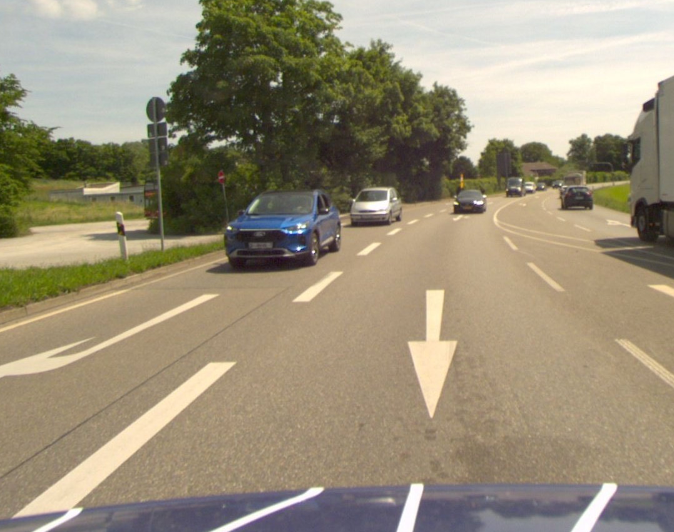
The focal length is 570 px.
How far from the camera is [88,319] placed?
29.0 feet

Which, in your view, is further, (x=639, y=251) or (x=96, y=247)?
(x=96, y=247)

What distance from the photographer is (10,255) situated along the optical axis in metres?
21.6

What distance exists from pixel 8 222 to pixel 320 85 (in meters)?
17.5

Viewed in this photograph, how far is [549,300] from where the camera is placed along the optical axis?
7.82 meters

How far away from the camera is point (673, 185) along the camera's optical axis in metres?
12.1

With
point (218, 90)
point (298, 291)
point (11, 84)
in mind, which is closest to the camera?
point (298, 291)

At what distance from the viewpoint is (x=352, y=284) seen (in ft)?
34.2

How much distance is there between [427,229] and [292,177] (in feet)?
31.9

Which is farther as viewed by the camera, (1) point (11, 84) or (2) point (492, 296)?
(1) point (11, 84)

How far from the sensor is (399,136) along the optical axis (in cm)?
4207

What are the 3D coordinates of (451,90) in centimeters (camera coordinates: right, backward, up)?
(1271, -5956, 1908)

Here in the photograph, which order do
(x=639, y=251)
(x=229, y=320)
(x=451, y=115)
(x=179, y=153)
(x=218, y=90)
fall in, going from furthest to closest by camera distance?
(x=451, y=115), (x=179, y=153), (x=218, y=90), (x=639, y=251), (x=229, y=320)

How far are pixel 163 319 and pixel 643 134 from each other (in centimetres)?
1267

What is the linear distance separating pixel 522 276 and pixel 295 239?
4.57 metres

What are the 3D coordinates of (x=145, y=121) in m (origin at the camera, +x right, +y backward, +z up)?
(-4.32, -13.70, 3.39)

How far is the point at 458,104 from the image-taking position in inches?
2268

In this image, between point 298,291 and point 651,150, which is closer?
point 298,291

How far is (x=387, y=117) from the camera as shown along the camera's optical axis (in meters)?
40.5

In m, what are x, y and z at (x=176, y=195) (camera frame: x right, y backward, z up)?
(-8.79, -33.62, 4.10)

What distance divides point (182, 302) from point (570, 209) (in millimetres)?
28709

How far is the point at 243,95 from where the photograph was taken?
89.7 ft

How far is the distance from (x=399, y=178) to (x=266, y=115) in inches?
986
